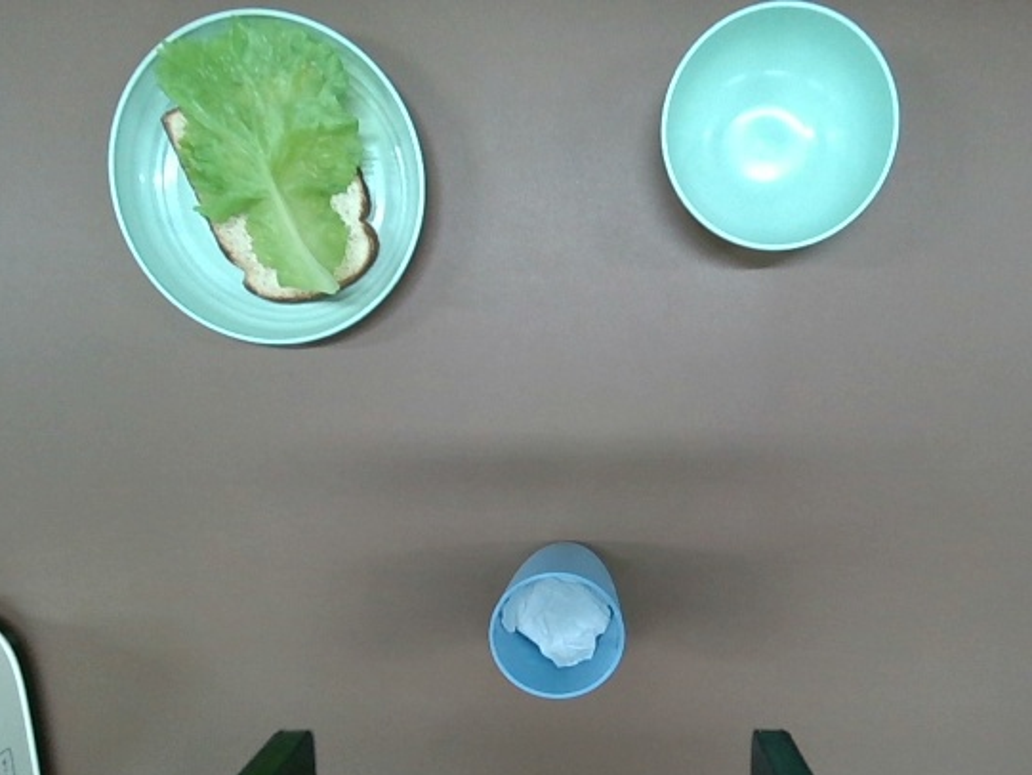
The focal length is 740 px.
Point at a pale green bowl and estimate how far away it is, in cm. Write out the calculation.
Position in the image: (781, 100)
Edges: (662, 125), (897, 125)
Apparent size = 897 - 662 = 235 px
True size ~ 13.4 cm
Depth = focal length * true size / apparent size = 740 * 13.4 / 235 = 42.2 cm
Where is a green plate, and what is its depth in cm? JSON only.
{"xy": [170, 239], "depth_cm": 47.7}
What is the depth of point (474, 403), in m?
0.507
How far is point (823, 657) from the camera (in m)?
0.537
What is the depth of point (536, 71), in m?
0.465
